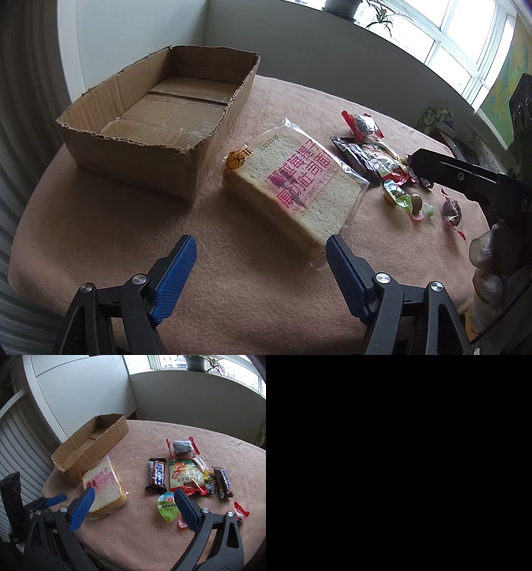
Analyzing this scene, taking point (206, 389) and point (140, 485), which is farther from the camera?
point (206, 389)

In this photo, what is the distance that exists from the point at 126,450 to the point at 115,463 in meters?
0.051

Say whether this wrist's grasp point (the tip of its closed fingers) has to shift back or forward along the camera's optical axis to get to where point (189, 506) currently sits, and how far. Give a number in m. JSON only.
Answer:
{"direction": "back", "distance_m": 0.056}

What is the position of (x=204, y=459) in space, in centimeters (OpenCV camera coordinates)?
(17.0, 0.0, 20.4)

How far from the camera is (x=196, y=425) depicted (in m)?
0.657

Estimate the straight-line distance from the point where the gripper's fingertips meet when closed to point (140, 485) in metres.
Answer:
0.081

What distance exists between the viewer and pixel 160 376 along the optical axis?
50.7 cm

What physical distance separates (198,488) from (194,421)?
69.1 cm

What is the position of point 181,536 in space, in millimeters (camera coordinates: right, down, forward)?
(79, 126, 120)

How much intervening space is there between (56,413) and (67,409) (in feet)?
0.180

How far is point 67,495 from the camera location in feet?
0.760

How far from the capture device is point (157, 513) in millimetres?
160

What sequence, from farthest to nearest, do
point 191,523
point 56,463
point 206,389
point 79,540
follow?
point 206,389
point 56,463
point 79,540
point 191,523

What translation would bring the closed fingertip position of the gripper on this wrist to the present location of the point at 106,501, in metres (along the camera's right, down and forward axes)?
(-0.050, 0.038, 0.037)

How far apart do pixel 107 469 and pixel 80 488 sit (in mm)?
113

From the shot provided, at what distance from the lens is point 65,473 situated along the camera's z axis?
0.659 ft

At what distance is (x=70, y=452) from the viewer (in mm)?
343

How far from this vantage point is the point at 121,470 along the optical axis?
0.811 feet

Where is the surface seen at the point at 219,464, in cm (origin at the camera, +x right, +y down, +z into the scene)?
(20.6, 1.1, 18.3)

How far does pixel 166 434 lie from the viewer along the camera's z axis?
0.968 ft

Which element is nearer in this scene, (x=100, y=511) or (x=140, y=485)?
(x=100, y=511)

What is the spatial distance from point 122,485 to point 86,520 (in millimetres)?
115

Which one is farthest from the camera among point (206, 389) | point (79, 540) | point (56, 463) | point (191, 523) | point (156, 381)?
point (156, 381)

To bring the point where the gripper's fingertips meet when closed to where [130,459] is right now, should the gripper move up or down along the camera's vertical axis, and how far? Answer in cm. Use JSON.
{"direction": "up", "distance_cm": 3.8}

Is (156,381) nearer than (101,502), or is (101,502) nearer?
(101,502)

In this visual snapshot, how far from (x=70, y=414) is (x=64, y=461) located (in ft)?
0.712

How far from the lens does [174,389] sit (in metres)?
0.544
